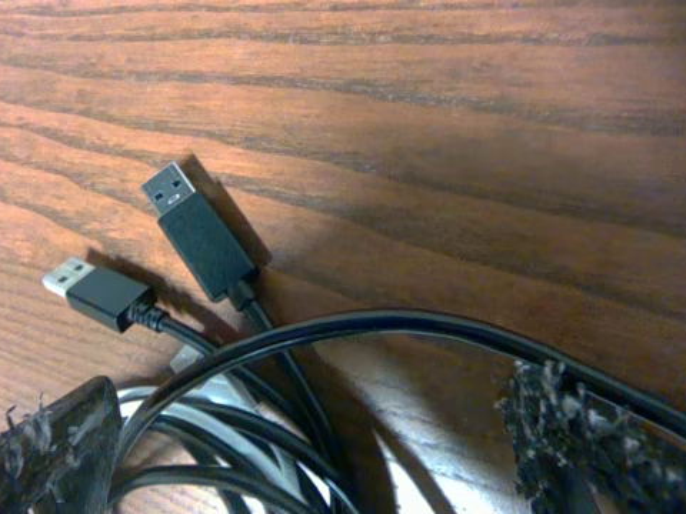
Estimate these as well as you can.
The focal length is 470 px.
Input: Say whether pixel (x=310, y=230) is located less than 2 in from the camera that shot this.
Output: no
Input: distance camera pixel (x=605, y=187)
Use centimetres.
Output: 9.7 cm
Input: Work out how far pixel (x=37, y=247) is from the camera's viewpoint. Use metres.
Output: 0.151 m
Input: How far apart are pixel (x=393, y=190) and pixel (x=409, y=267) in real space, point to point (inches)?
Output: 0.7 in
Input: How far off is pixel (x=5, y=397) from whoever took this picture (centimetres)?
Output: 15.5 cm
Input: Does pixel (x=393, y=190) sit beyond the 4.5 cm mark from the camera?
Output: yes
